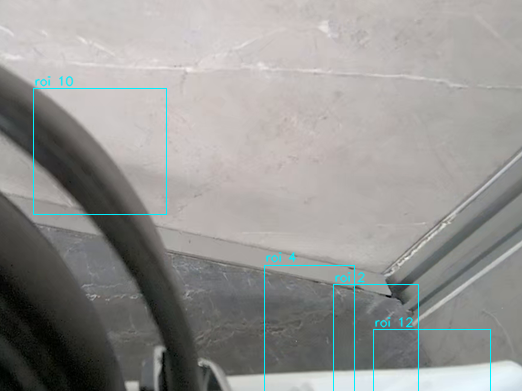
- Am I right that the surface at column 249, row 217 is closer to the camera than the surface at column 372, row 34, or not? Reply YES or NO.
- NO
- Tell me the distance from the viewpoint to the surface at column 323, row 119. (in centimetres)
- I'd say 28.6 cm.
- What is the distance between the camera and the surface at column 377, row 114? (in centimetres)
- That's 29.5 cm.
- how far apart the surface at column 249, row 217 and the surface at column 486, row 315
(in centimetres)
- Close to 20.1 cm.
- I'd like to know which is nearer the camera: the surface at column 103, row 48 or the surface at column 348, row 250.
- The surface at column 103, row 48 is the nearer one.
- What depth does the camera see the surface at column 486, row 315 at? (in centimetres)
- 36.3 cm.
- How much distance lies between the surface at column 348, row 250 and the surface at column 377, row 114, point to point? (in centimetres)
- They're about 11.9 cm apart.
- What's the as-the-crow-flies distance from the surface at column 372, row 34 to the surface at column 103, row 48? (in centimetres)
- 15.3 cm
